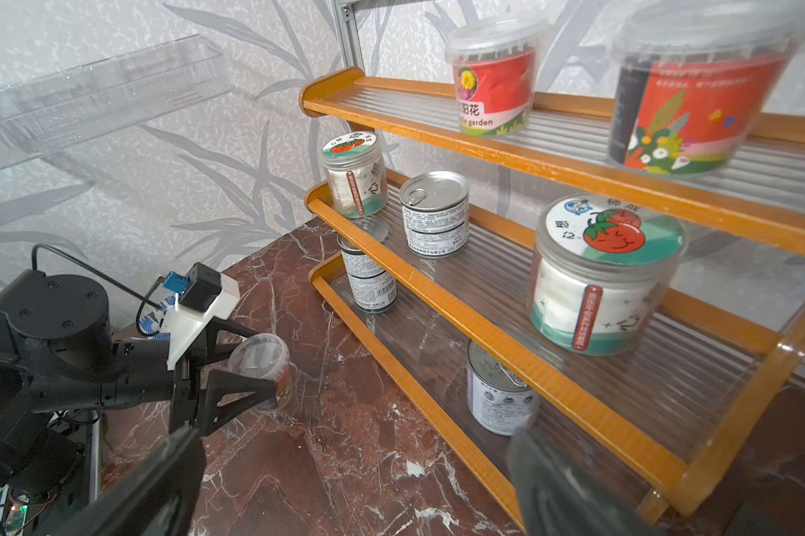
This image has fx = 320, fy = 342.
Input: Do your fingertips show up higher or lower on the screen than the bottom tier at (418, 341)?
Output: lower
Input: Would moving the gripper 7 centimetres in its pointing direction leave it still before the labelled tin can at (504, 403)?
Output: yes
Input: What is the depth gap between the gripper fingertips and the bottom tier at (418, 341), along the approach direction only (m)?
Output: 0.311 metres
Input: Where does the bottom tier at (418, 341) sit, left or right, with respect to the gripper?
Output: right
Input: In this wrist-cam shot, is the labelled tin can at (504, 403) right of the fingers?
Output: yes
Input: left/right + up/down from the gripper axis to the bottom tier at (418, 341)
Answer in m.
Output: 0.090 metres to the right, 0.228 metres down
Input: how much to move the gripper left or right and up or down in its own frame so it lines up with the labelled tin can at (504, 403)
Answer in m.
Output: 0.144 metres to the right, 0.171 metres down
